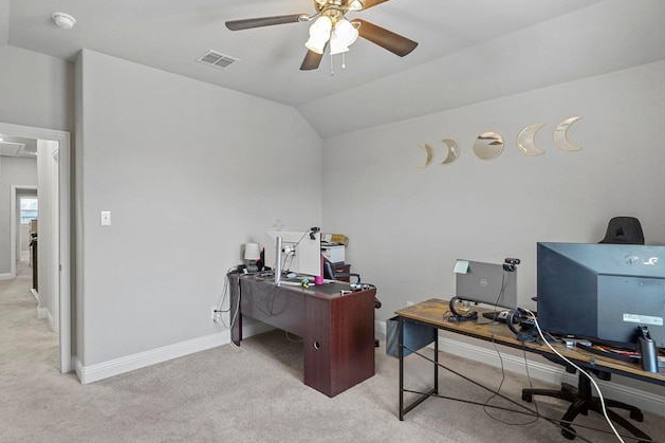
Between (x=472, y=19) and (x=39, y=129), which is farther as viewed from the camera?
(x=39, y=129)

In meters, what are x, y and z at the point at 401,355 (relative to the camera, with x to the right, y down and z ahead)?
(0.45, 0.89, 2.30)

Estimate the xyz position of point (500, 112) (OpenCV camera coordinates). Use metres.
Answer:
(1.49, -0.96, 3.07)

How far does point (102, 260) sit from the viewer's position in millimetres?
2905

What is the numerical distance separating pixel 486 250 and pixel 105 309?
337 centimetres

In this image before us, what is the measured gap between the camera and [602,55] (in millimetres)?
2434

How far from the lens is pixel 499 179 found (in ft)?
10.2

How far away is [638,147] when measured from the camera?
246 cm

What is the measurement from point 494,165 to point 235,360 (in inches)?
118

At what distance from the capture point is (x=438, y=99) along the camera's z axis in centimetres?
333

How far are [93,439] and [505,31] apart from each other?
379 cm

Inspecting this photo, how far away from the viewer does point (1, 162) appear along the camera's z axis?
717cm

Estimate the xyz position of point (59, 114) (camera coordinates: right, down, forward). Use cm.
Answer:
(-232, -91, 295)

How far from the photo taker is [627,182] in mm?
2498

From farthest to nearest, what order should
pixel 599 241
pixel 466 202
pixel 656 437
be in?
pixel 466 202 > pixel 599 241 > pixel 656 437

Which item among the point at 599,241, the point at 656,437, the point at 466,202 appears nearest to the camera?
the point at 656,437

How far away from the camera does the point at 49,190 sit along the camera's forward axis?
4230 millimetres

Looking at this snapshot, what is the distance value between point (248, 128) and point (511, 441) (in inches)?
142

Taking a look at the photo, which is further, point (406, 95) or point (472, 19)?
point (406, 95)

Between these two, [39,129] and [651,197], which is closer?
[651,197]

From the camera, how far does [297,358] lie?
3.32m

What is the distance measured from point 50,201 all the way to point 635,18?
573cm

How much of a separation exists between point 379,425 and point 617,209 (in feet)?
7.50
